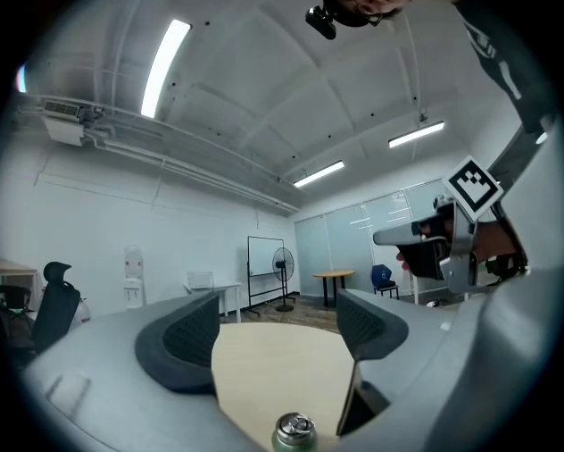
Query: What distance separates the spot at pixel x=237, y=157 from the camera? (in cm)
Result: 286.3 cm, roughly.
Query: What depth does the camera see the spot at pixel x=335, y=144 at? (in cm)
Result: Maybe 263.3 cm.
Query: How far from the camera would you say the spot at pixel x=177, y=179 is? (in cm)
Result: The camera is 219.5 cm from the spot at pixel x=177, y=179.
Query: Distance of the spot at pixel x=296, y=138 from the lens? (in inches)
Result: I'd say 108.6 in.
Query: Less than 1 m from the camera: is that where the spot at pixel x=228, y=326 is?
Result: yes
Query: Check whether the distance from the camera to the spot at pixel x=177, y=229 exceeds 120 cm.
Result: yes
